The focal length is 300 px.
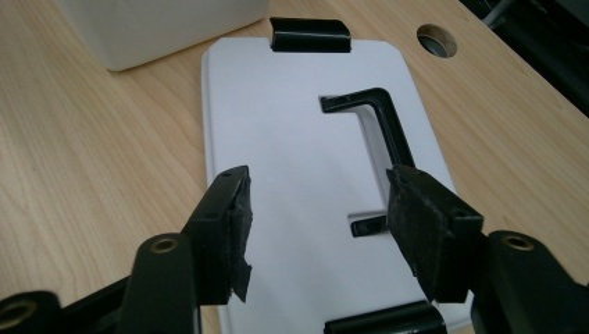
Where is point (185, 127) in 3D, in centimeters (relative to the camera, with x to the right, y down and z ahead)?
(-8.4, -3.0, 23.3)

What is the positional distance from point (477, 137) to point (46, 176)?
1.178 feet

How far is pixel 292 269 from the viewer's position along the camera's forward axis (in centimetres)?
18.1

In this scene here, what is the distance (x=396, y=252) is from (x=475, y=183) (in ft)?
0.426

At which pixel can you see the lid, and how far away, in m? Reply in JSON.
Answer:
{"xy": [299, 160], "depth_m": 0.214}

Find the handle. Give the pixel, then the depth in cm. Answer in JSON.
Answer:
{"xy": [378, 116], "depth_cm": 22.6}

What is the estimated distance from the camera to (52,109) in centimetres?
21.6

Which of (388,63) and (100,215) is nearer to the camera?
(100,215)

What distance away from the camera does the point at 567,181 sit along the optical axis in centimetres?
29.8

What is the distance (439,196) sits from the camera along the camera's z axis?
0.078 metres

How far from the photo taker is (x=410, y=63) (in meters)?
0.317

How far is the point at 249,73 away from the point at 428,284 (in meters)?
0.200

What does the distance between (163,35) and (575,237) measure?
39.6cm

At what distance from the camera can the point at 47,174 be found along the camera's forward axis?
0.199 m

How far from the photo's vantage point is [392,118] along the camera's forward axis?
22.2 cm

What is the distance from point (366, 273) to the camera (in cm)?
18.8

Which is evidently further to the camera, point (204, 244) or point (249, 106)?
point (249, 106)

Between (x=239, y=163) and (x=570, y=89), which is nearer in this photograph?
(x=239, y=163)

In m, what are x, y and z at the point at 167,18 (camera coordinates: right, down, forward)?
(-0.093, -0.109, 0.221)
